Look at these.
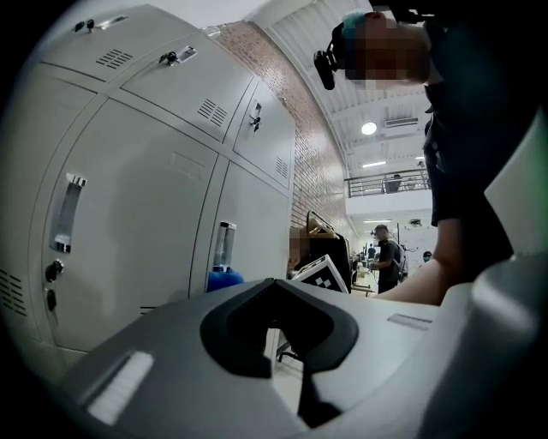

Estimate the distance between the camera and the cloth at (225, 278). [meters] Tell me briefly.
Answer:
About 0.20m.
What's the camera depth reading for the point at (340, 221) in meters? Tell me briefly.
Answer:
About 3.40m from the camera.
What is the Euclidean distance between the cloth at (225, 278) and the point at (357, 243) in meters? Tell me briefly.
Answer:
Somewhere around 6.07m.
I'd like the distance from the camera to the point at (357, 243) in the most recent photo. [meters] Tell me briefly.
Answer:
Looks like 4.94m.
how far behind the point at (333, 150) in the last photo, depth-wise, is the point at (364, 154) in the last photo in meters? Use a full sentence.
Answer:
The point at (364, 154) in the last photo is farther by 0.72m.
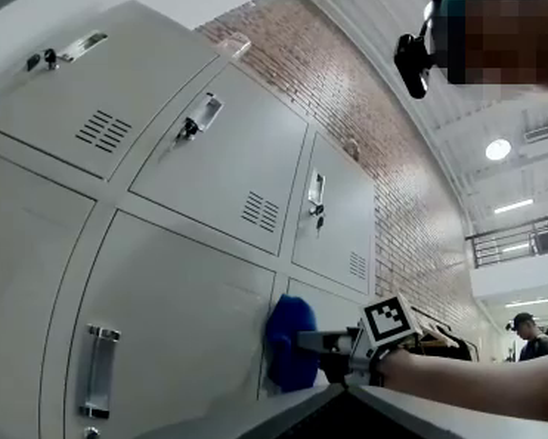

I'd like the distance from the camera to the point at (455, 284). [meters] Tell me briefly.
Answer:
It's roughly 2.42m from the lens.
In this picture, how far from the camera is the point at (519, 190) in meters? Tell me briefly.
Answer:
It's about 3.34m away.
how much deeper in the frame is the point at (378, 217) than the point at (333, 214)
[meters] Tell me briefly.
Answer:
1.03m, approximately.
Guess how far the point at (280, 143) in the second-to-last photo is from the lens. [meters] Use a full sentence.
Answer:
The camera is 0.47m from the point at (280, 143) in the second-to-last photo.
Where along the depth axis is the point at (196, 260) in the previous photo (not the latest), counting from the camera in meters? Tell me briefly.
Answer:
0.21m or so.
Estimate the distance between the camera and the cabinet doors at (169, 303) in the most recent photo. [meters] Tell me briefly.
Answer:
Looks like 0.28m.
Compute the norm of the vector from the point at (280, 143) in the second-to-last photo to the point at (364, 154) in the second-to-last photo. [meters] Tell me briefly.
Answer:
approx 5.78m
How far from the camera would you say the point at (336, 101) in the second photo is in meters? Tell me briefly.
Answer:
Estimated at 1.81m.
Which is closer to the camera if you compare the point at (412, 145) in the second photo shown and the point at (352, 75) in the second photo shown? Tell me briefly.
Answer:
That's the point at (352, 75) in the second photo shown.
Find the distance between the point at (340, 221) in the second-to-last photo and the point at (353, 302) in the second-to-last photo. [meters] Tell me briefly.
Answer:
roughly 3.80m
